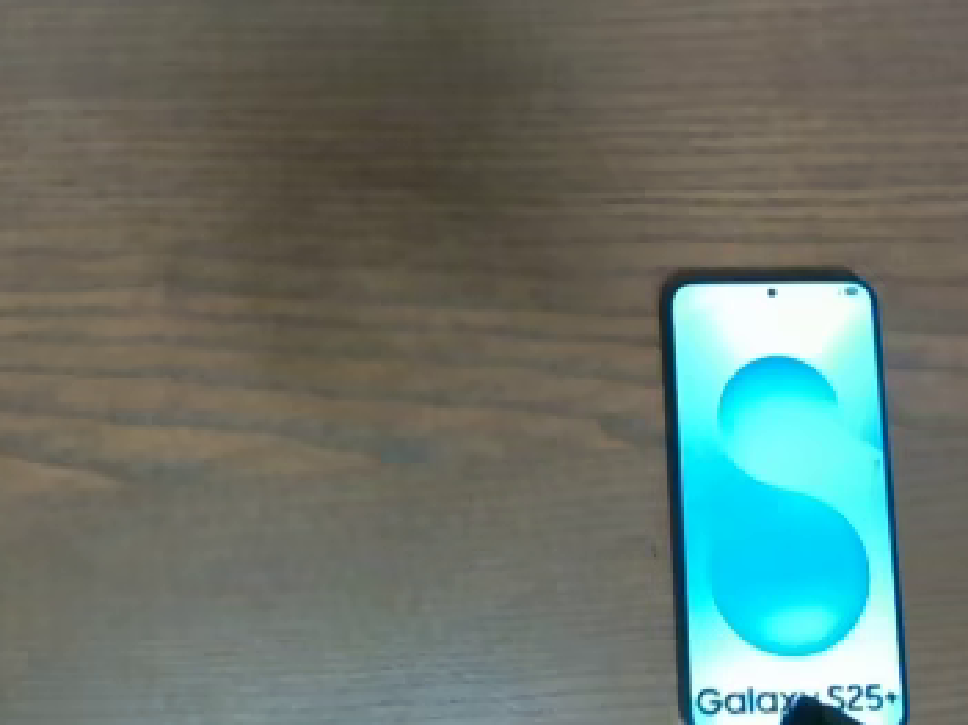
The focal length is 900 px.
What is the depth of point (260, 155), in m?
0.32
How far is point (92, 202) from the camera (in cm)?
31.6
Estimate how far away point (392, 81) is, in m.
0.33
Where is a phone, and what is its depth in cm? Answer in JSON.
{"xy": [781, 494], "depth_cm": 30.4}
